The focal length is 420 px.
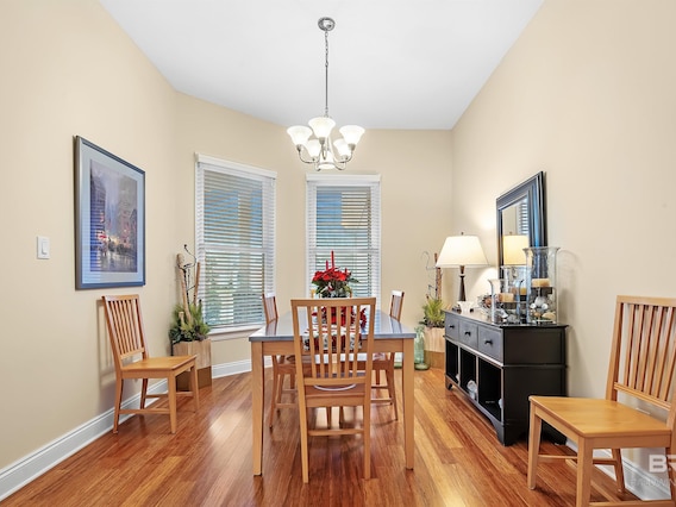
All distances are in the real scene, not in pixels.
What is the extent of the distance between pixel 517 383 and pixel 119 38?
3742 mm

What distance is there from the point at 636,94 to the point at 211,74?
3.36 m

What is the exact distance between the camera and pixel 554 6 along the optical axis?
271 centimetres

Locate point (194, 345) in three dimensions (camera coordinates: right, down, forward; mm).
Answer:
(-1324, 854, 3888)

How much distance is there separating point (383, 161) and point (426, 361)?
2499 millimetres

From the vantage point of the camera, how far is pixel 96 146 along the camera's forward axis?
289 cm

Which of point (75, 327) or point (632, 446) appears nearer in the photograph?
point (632, 446)

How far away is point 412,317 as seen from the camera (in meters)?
5.20

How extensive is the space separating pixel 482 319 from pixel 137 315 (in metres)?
2.61

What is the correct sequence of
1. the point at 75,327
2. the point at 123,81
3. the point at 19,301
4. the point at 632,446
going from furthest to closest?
the point at 123,81 > the point at 75,327 > the point at 19,301 > the point at 632,446

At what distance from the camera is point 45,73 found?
2435 millimetres

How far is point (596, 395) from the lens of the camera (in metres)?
2.28

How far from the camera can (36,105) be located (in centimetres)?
235

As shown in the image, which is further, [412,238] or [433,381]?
[412,238]

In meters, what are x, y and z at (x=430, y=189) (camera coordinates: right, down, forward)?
(1.18, -0.81, 5.29)

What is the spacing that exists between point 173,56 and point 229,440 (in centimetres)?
312

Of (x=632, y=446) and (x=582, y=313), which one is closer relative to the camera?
(x=632, y=446)

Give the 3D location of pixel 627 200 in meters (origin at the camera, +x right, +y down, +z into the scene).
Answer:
(1.46, -0.27, 2.06)

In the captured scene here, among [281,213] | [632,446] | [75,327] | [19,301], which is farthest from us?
[281,213]

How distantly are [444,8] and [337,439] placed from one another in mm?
3030

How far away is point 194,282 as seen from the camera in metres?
4.31

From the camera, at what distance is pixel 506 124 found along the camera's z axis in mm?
3524

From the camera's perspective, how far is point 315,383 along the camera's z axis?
2208mm
